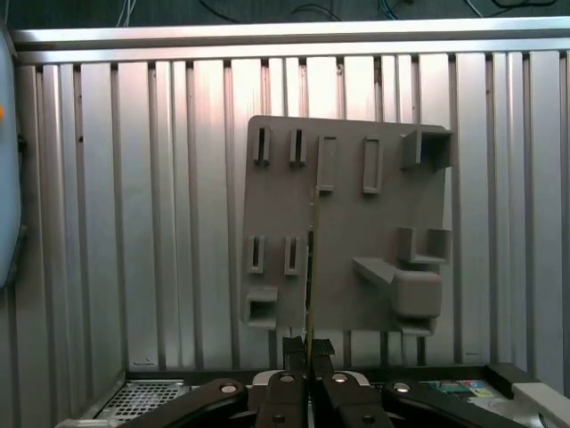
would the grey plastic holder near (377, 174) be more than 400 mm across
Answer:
no
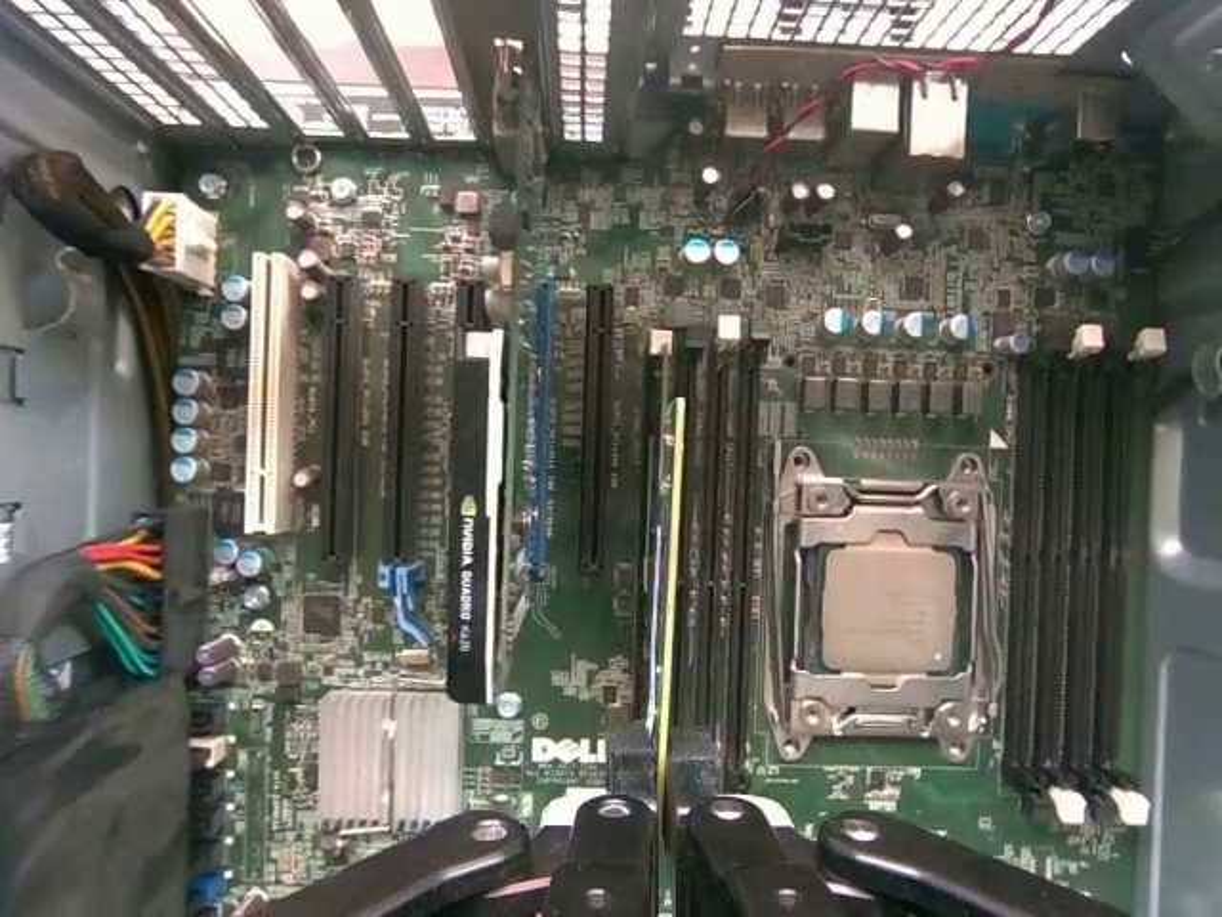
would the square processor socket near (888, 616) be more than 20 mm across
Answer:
yes
